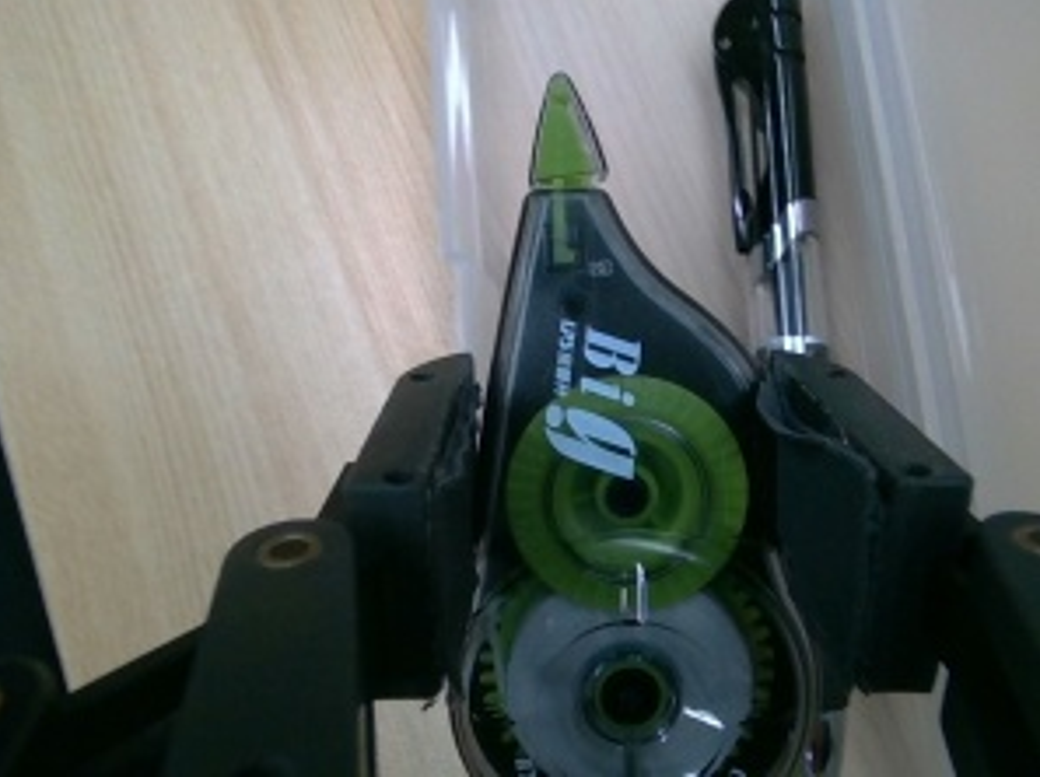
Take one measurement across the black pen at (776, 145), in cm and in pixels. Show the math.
Physical size ~ 1.4 cm
Endpoints: (728, 149), (805, 144)
Size in the image = sqrt((805 - 728)**2 + (149 - 144)**2) = 77 px
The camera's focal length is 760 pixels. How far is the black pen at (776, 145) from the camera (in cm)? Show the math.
Distance = focal length * physical size / size in the image = 760 * 1.4 / 77 = 13.8 cm
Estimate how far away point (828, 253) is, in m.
0.136
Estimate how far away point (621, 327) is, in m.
0.092
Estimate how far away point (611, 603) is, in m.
0.087
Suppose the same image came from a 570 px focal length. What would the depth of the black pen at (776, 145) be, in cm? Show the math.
Distance = focal length * physical size / size in the image = 570 * 1.4 / 77 = 10.4 cm
